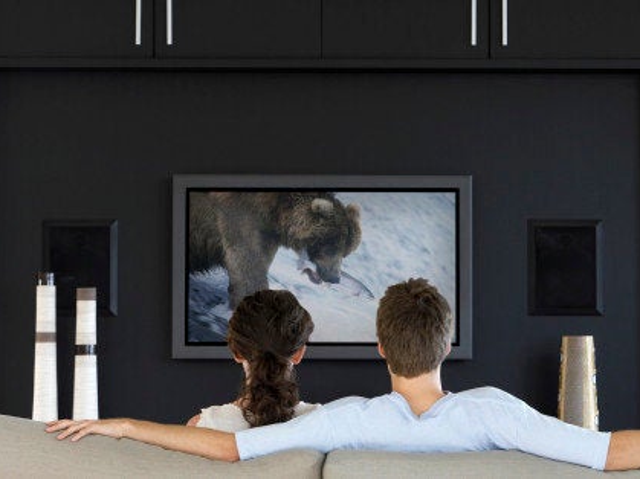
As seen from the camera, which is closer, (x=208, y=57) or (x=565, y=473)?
(x=565, y=473)

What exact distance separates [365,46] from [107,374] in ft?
5.61

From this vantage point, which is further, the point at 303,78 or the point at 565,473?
the point at 303,78

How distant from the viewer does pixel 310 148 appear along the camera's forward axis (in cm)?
537

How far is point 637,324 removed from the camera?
533 cm

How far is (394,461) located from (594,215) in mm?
3499

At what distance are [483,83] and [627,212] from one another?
0.79 metres

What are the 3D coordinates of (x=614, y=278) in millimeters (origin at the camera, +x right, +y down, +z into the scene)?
(1207, 159, 5336)

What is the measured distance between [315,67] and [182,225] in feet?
2.74

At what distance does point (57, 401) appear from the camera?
5226 millimetres

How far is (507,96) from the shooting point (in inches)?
212

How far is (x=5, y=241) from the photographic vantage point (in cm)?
540

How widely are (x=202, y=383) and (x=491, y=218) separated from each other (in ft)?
4.46

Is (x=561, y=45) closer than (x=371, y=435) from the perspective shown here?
No

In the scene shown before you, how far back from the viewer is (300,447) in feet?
7.20

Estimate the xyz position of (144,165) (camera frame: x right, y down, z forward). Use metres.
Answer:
(-0.72, -0.31, 5.38)

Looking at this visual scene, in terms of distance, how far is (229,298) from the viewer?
5.29 meters

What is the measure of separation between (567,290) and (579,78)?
0.88m

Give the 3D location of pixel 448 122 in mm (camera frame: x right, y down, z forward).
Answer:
(528, -481, 5372)

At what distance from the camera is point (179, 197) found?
5297 millimetres

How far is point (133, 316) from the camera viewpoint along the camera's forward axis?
5.35 meters
